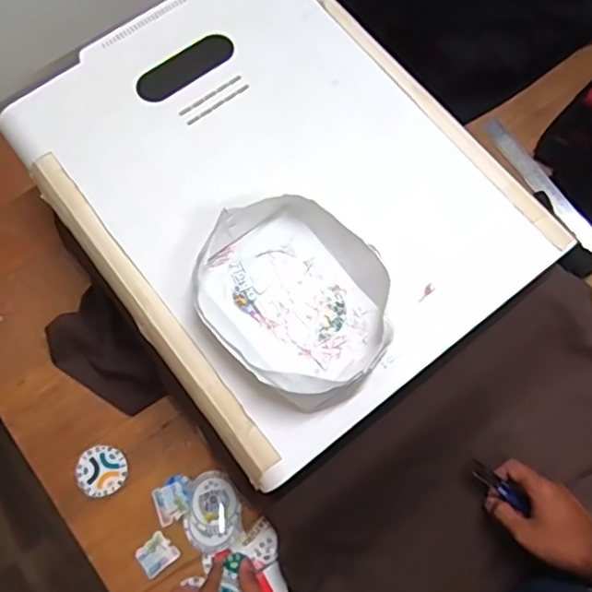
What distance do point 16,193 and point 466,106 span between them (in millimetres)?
631

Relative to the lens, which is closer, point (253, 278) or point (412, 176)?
point (253, 278)

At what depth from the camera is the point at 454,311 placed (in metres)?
0.585

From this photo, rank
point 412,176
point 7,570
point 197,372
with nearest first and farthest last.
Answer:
point 197,372, point 412,176, point 7,570

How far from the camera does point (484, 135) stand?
0.841 m

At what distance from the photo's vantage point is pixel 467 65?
0.776 m

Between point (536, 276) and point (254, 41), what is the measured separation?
405 millimetres

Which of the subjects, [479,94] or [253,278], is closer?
[253,278]

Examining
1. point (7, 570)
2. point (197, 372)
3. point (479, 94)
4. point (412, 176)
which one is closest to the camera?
point (197, 372)

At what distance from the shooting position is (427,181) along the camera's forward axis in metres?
0.644

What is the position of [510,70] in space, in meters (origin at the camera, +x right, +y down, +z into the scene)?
(0.274, -0.288, 0.769)

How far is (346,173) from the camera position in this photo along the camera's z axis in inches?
25.66

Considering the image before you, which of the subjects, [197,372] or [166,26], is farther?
[166,26]

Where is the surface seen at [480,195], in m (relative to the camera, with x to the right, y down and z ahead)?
(0.194, -0.105, 0.630)

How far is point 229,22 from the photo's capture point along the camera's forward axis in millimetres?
695

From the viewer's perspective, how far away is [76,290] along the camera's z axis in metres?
0.790

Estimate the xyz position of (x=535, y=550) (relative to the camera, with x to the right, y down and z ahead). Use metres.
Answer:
(0.235, 0.250, 0.590)

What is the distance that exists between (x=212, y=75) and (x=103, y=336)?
33.2cm

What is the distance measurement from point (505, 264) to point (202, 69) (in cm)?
39.5

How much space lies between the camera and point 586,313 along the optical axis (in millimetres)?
712

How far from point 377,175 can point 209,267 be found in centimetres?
20.9

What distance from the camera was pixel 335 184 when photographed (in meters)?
0.643

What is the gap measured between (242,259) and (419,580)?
0.402 m
